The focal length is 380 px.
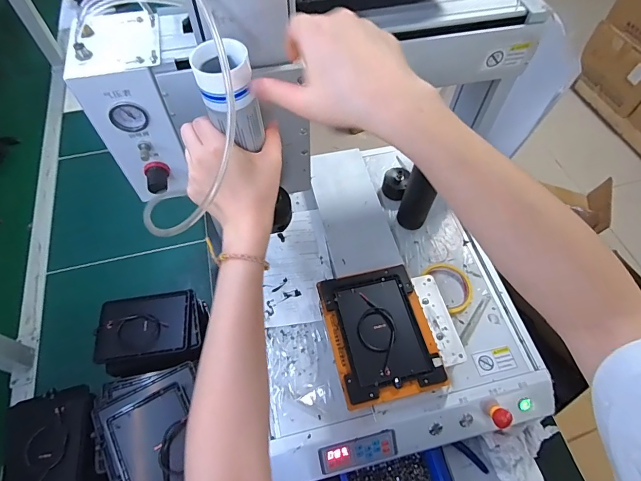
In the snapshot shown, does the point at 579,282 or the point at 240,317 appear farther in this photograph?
the point at 240,317

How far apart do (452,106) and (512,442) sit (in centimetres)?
61.9

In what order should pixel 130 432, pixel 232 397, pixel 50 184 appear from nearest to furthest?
pixel 232 397
pixel 130 432
pixel 50 184

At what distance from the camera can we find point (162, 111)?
488 millimetres

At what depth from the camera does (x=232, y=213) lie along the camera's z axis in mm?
367

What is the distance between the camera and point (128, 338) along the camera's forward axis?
2.332 ft

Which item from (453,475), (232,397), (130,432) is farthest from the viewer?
(453,475)

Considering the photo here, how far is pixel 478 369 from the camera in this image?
24.39 inches

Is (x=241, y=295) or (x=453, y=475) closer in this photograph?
(x=241, y=295)

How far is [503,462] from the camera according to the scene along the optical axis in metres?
0.646

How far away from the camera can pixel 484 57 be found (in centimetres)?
54.2

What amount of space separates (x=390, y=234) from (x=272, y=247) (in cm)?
22.2

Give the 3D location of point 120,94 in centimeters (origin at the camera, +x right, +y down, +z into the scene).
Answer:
(-24.0, -17.5, 45.9)

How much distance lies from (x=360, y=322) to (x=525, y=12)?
19.34 inches

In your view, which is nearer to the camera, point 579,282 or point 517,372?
point 579,282

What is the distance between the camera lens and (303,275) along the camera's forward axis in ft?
2.270

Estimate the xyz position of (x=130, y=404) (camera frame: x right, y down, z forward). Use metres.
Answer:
(-0.318, 0.275, 0.639)

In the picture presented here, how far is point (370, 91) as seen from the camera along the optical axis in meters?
0.261

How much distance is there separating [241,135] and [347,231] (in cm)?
38.5

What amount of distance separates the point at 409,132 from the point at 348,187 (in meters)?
0.519

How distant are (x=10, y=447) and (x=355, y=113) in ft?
2.501

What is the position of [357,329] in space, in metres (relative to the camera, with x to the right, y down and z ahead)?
(0.058, 0.137, 0.588)

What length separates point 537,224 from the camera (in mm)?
264
